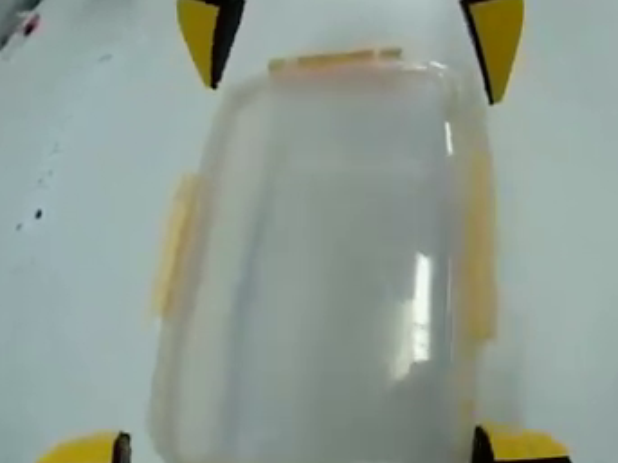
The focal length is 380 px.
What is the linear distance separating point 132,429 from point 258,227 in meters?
0.146

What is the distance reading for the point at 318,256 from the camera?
0.204 metres

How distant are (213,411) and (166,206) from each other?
0.456 ft

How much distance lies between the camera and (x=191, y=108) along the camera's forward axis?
0.933ft

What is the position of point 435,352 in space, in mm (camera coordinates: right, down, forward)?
(60, 56, 168)

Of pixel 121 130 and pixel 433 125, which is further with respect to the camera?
pixel 121 130

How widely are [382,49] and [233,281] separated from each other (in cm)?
19.6

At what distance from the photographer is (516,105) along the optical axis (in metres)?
0.211

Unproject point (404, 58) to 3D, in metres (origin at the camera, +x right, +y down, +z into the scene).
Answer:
(0.068, -0.125, 0.249)

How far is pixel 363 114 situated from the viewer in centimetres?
23.6

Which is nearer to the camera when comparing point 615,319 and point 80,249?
point 615,319

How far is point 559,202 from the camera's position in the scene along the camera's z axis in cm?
18.0

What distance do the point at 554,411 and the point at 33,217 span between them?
1.395 feet

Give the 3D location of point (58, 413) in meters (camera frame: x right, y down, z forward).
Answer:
(-0.179, 0.126, 0.207)

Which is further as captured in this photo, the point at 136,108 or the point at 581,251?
the point at 136,108

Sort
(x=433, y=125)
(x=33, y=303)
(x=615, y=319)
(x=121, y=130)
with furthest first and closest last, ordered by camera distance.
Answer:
(x=121, y=130) → (x=33, y=303) → (x=433, y=125) → (x=615, y=319)

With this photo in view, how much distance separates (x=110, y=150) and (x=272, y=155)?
159mm

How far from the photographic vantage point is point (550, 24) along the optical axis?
23.4 cm

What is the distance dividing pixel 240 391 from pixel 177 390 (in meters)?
0.040

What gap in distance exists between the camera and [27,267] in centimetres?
27.3

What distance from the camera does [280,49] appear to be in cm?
28.6

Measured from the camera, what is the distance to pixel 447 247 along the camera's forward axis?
0.615 feet

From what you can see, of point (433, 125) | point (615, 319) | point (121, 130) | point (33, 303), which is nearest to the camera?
point (615, 319)
